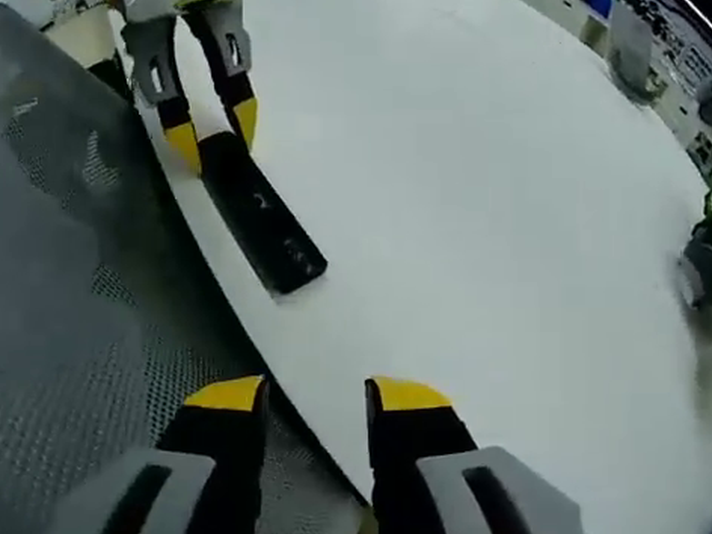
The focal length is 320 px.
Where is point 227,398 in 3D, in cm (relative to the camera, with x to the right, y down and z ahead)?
(-3.8, 4.1, 8.5)

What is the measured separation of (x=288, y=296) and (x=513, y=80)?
447 mm

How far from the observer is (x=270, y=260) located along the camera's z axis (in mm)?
212

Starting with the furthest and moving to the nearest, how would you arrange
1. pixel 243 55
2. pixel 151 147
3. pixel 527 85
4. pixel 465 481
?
pixel 527 85, pixel 151 147, pixel 243 55, pixel 465 481

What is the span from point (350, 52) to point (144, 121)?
27.0cm

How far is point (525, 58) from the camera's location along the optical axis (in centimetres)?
43.2

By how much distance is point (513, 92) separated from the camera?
1.187 feet

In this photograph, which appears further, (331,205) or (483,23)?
(483,23)

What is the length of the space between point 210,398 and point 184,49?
1.480ft

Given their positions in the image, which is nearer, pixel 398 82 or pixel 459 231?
pixel 459 231

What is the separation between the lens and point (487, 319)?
22.7 centimetres

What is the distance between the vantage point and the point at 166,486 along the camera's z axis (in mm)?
45

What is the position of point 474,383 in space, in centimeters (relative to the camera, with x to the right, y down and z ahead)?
(8.6, 8.5, 20.6)

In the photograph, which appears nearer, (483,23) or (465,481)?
(465,481)

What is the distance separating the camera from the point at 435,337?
0.22 m

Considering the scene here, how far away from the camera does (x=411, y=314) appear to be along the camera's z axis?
0.22 meters

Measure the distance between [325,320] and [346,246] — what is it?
5.8 centimetres

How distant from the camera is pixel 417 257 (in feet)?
0.78

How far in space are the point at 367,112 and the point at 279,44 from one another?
0.588 ft

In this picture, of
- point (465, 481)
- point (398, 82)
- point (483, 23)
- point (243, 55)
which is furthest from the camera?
point (483, 23)

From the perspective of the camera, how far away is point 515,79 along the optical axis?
38.3 cm

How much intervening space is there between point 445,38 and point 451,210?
35.3 centimetres

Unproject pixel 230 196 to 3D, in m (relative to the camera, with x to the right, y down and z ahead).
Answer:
(-0.096, -0.053, 0.225)
